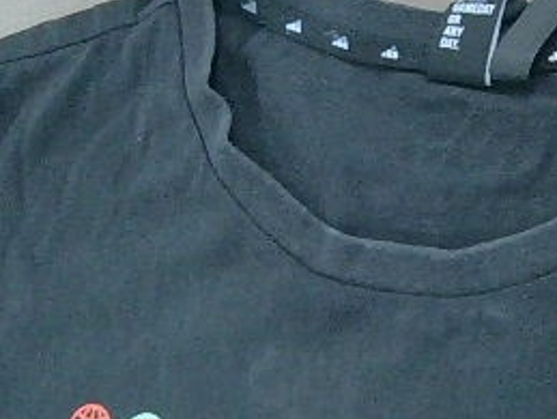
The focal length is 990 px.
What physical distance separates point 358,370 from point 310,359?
1.7 centimetres

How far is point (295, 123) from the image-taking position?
1.156 ft

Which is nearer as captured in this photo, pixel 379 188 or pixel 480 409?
pixel 480 409

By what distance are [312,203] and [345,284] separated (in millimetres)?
33

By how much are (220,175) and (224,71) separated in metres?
0.041

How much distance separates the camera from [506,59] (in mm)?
316

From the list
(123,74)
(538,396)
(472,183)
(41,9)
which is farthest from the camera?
(41,9)

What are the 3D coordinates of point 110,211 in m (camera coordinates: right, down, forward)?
(-0.062, 0.001, 0.377)

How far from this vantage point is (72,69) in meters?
0.400

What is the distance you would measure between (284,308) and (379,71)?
0.088m

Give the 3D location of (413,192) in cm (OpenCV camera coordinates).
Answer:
(4.5, -0.6, 32.7)

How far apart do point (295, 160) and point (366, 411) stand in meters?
0.091

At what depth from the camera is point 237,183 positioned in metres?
0.352

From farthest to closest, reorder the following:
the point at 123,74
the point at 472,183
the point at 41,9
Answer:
1. the point at 41,9
2. the point at 123,74
3. the point at 472,183

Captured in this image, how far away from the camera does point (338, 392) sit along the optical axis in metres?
0.321

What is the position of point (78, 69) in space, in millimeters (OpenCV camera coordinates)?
(-77, -54, 399)

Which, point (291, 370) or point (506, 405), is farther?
point (291, 370)

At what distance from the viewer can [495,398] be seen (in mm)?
298

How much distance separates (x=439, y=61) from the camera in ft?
1.080

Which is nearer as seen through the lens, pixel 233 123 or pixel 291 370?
pixel 291 370

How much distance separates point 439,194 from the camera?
32.3 centimetres

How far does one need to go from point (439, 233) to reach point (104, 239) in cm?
12.9

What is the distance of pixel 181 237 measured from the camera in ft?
1.181
